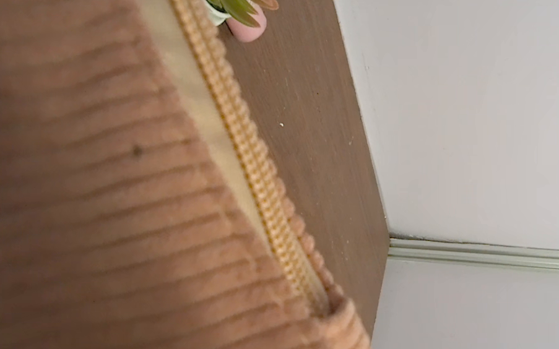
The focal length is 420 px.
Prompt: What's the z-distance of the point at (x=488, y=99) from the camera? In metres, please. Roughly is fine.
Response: 0.54 m

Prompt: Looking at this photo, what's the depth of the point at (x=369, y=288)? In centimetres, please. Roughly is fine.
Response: 70 cm

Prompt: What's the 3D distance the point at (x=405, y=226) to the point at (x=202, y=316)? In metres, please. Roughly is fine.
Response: 0.79 m

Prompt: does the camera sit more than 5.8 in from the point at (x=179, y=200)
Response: no

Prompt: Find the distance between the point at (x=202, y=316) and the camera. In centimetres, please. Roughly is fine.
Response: 6 cm

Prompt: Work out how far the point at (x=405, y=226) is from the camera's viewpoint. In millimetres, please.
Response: 799 mm

